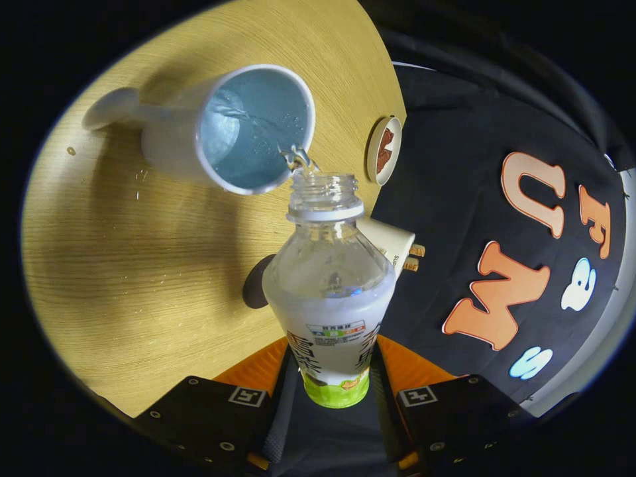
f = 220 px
### Find the distance between the white cup at (237, 129) and the camera. No need to be exact.
Roughly 16 cm from the viewpoint.

### I need the actual distance from point (185, 322) to the white cup at (237, 129), not the on-screen one. No need to be exact.
Approximately 25 cm.

### Where along the depth axis is point (369, 87), counting from the camera? No need to be exact.
Close to 35 cm.

### Does point (495, 128) appear closer to the camera than point (353, 103) in this picture? Write 1 for yes and 0 for no.
0

### Report the depth value at point (185, 322). No need to be exact.
Point (185, 322) sits about 21 cm away.

### Say the depth of point (402, 171). No need to be exact.
65 cm or so.

### Can you tell how far point (376, 288) is from the camera? No need to be exact.
Depth: 8 cm.

### distance from camera to point (213, 391)? No need to be exact.
That's 6 cm.

